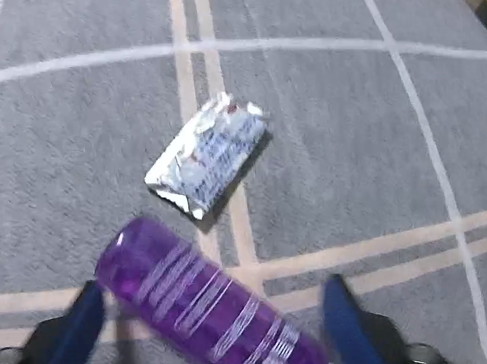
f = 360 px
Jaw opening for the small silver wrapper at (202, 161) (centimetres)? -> 3.2cm
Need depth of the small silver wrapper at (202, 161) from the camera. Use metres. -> 0.153m
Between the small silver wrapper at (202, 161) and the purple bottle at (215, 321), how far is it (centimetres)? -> 7.0cm
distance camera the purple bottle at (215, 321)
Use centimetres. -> 10.9cm
